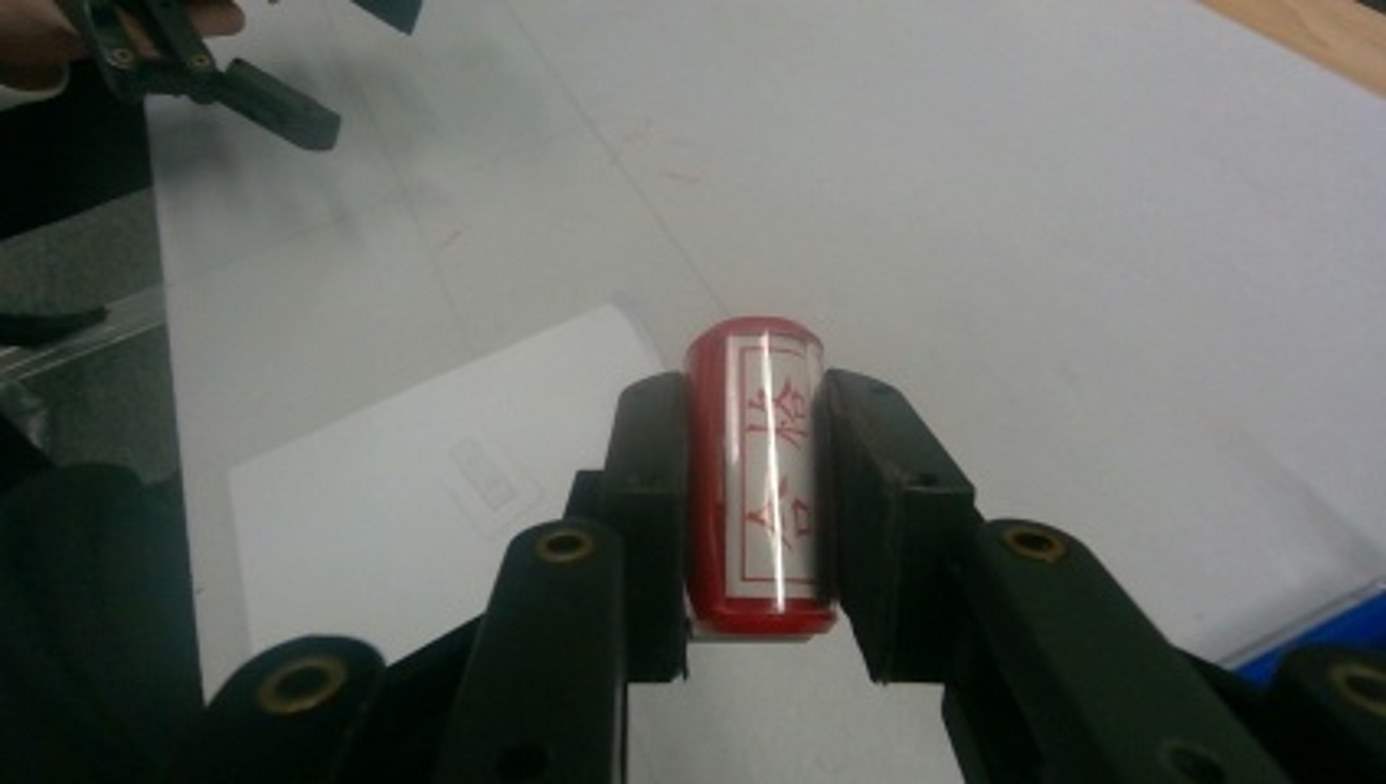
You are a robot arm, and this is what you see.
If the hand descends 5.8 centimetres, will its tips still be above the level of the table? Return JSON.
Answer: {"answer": true}
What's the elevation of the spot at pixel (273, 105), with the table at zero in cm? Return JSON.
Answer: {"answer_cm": 5.7}
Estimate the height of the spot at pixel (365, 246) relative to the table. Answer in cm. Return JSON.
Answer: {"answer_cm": 0.0}
